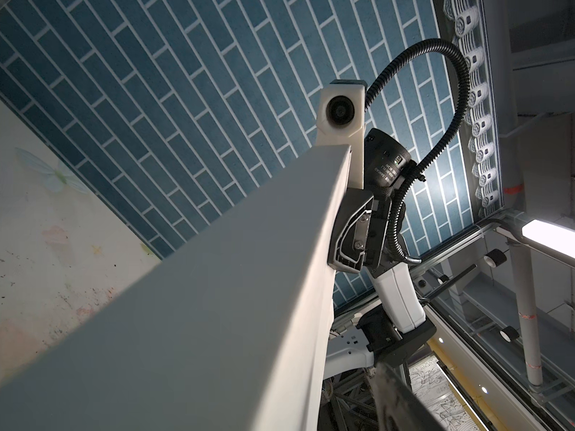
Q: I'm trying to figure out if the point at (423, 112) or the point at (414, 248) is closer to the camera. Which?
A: point at (423, 112)
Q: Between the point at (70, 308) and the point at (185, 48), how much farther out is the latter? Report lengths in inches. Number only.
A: 7.1
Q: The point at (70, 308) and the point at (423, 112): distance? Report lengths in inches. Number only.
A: 32.3
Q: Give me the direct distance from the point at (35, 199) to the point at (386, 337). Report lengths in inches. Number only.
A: 25.4
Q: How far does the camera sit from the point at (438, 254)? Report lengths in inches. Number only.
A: 30.8
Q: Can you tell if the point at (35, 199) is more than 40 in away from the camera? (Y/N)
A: N
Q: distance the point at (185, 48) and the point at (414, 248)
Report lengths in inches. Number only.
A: 31.6
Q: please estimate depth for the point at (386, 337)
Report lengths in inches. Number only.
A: 17.4
